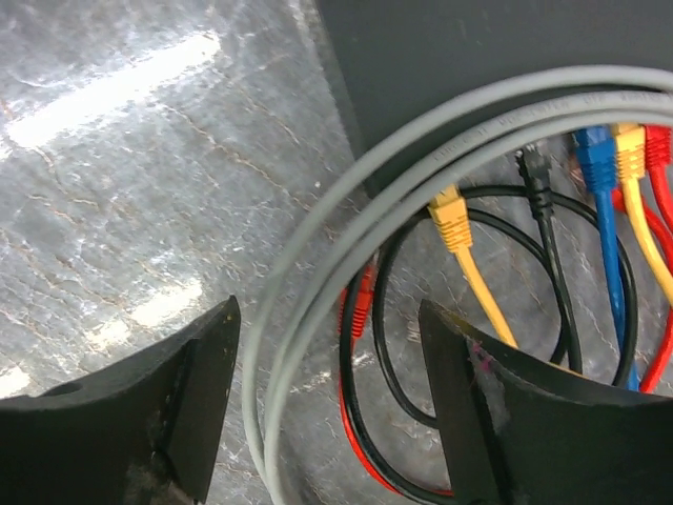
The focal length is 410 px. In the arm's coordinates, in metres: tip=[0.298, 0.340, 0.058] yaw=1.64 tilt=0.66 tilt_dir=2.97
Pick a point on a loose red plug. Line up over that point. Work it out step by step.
Loose red plug: at (360, 299)
Where the gripper would land: (323, 297)
Offset right in the picture ≈ 0.018 m
Offset up in the picture ≈ -0.008 m
Picture right, in the arm's axes = (cos(yaw), sin(yaw)) = (cos(1.64), sin(1.64)) = (-0.069, 0.998)
Picture up, in the arm's axes = (-sin(yaw), cos(yaw)) = (-0.998, -0.069)
Move = offset right * picture right + offset up * picture up = 0.018 * (-0.069, 0.998) + (-0.008) * (-0.998, -0.069) = (0.007, 0.019) m
Target = tip + move = (0.298, 0.340) + (0.007, 0.019) = (0.305, 0.359) m
Length of the move = sqrt(0.007^2 + 0.019^2) = 0.02025 m
Lined up to begin with (within 0.02 m)? 0.02025 >= 0.02, so no
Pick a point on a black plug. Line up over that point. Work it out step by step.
Black plug: at (533, 163)
Where the gripper would land: (323, 297)
Offset right in the picture ≈ 0.093 m
Offset up in the picture ≈ 0.051 m
Picture right, in the arm's axes = (cos(yaw), sin(yaw)) = (cos(1.64), sin(1.64)) = (-0.069, 0.998)
Picture up, in the arm's axes = (-sin(yaw), cos(yaw)) = (-0.998, -0.069)
Move = offset right * picture right + offset up * picture up = 0.093 * (-0.069, 0.998) + 0.051 * (-0.998, -0.069) = (-0.057, 0.089) m
Target = tip + move = (0.298, 0.340) + (-0.057, 0.089) = (0.241, 0.429) m
Length of the move = sqrt((-0.057)^2 + 0.089^2) = 0.106 m
Lined up to begin with (within 0.02 m)? 0.106 >= 0.02, so no
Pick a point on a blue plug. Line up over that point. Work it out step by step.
Blue plug: at (594, 141)
Where the gripper would land: (323, 297)
Offset right in the picture ≈ 0.119 m
Offset up in the picture ≈ 0.061 m
Picture right, in the arm's axes = (cos(yaw), sin(yaw)) = (cos(1.64), sin(1.64)) = (-0.069, 0.998)
Picture up, in the arm's axes = (-sin(yaw), cos(yaw)) = (-0.998, -0.069)
Move = offset right * picture right + offset up * picture up = 0.119 * (-0.069, 0.998) + 0.061 * (-0.998, -0.069) = (-0.069, 0.115) m
Target = tip + move = (0.298, 0.340) + (-0.069, 0.115) = (0.229, 0.455) m
Length of the move = sqrt((-0.069)^2 + 0.115^2) = 0.134 m
Lined up to begin with (within 0.02 m)? 0.134 >= 0.02, so no
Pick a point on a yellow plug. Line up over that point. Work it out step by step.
Yellow plug: at (630, 147)
Where the gripper would land: (323, 297)
Offset right in the picture ≈ 0.138 m
Offset up in the picture ≈ 0.058 m
Picture right, in the arm's axes = (cos(yaw), sin(yaw)) = (cos(1.64), sin(1.64)) = (-0.069, 0.998)
Picture up, in the arm's axes = (-sin(yaw), cos(yaw)) = (-0.998, -0.069)
Move = offset right * picture right + offset up * picture up = 0.138 * (-0.069, 0.998) + 0.058 * (-0.998, -0.069) = (-0.067, 0.134) m
Target = tip + move = (0.298, 0.340) + (-0.067, 0.134) = (0.231, 0.474) m
Length of the move = sqrt((-0.067)^2 + 0.134^2) = 0.150 m
Lined up to begin with (within 0.02 m)? 0.150 >= 0.02, so no
